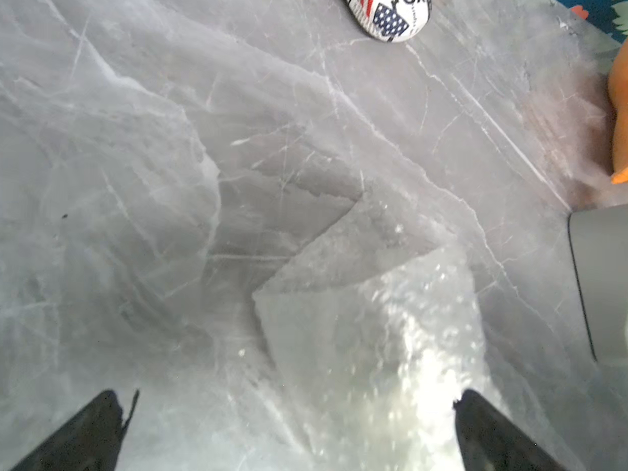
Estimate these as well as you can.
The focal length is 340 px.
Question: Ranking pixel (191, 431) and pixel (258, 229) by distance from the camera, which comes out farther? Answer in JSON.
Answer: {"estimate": "pixel (258, 229)"}

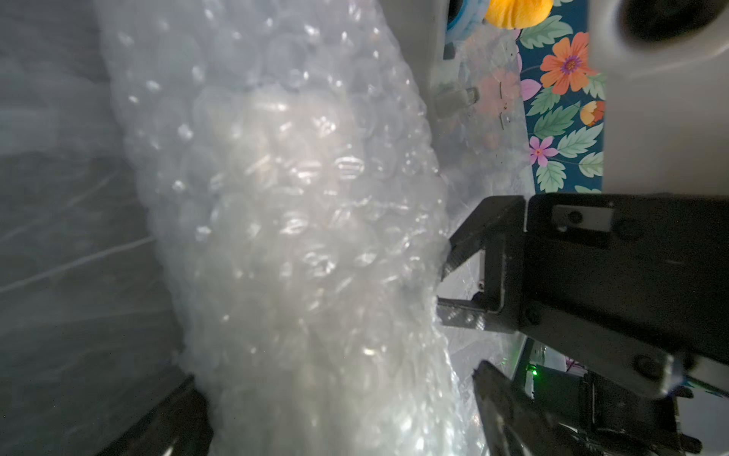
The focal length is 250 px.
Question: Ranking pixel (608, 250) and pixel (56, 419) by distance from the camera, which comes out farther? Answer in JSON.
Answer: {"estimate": "pixel (608, 250)"}

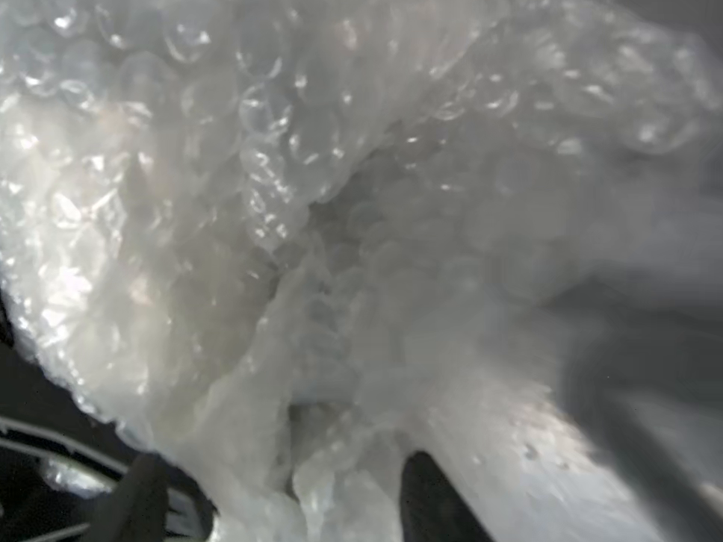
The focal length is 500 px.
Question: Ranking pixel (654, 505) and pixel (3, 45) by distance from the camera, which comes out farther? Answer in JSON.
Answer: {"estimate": "pixel (654, 505)"}

